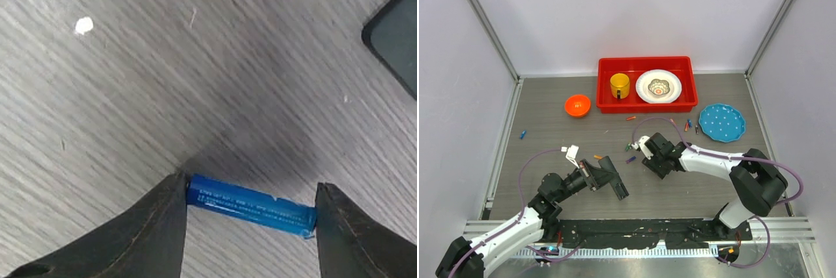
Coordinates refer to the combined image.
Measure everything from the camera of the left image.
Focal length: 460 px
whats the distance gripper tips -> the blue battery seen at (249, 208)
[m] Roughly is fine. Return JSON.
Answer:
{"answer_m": 0.01}
